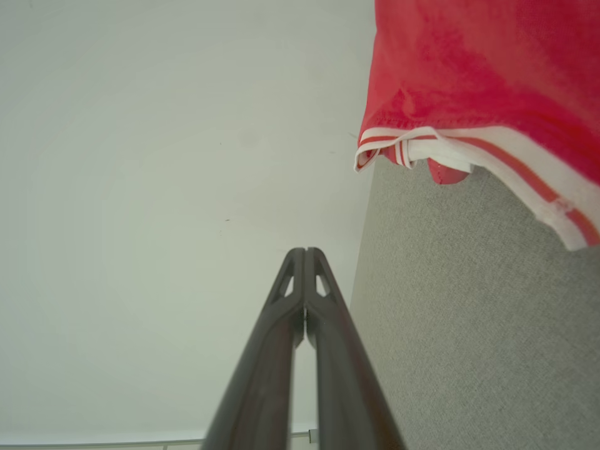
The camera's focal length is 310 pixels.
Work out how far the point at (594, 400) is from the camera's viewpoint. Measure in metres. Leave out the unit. 0.113
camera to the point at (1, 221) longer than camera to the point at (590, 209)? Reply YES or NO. YES
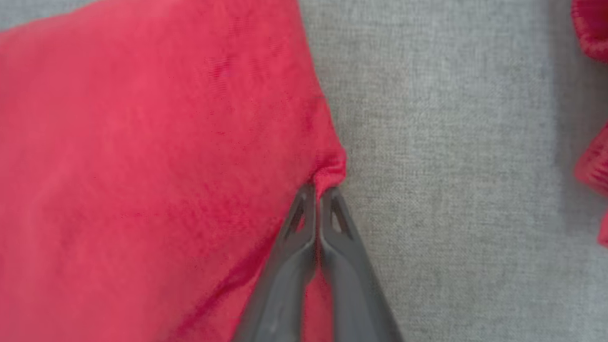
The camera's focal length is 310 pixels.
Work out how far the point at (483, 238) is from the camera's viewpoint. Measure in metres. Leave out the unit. 0.106
